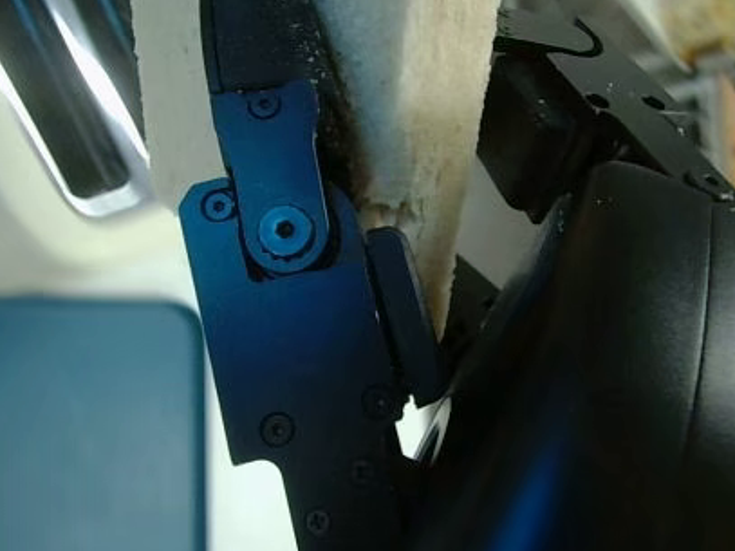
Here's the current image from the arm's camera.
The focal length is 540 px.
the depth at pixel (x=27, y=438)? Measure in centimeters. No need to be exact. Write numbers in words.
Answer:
Thirty-eight centimetres
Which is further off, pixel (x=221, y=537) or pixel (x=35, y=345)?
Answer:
Pixel (x=221, y=537)
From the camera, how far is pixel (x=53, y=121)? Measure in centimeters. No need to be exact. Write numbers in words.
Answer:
Twenty-six centimetres
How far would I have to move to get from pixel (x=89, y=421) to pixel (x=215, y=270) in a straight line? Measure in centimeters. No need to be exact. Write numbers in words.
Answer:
Thirty-nine centimetres
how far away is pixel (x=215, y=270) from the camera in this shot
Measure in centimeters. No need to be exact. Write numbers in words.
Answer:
Seven centimetres
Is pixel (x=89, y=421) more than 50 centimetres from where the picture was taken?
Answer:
No
